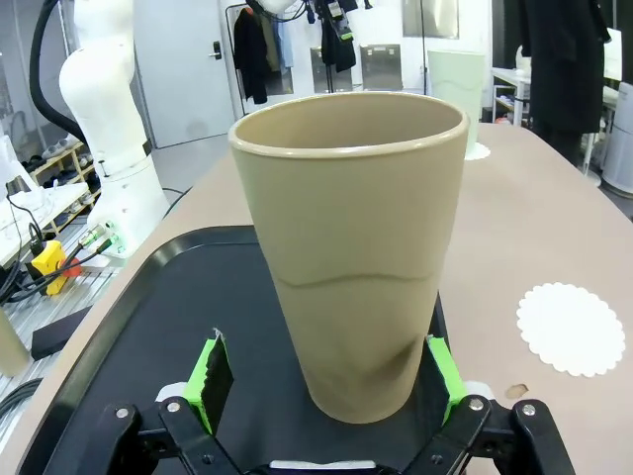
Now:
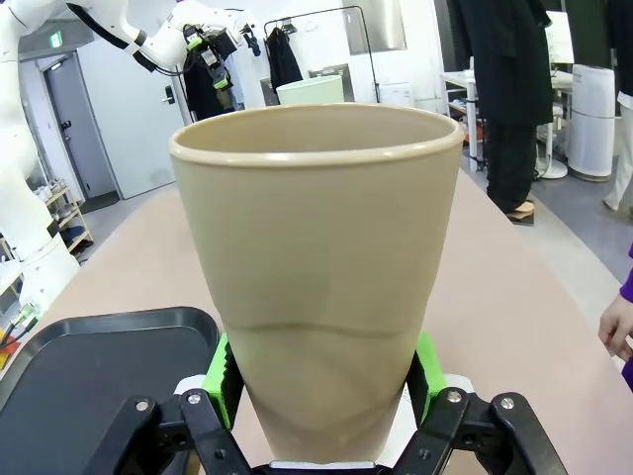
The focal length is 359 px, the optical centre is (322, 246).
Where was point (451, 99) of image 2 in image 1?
[498, 94]
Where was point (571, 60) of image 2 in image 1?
[619, 78]
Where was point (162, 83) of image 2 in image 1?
[211, 39]
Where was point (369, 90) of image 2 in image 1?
[417, 73]
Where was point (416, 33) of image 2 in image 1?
[470, 25]
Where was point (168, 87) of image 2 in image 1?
[216, 42]
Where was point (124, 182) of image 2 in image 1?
[159, 132]
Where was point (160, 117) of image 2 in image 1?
[204, 71]
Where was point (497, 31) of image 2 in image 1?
[560, 38]
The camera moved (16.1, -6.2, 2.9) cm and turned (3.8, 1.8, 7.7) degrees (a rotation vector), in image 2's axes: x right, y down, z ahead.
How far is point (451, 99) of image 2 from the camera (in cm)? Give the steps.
Match in image 1: (498, 94)
Lens distortion: too large to triangulate
Depth ≈ 280.6 cm
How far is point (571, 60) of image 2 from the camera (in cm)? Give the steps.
Match in image 1: (619, 78)
Lens distortion: too large to triangulate
Depth ≈ 194.5 cm
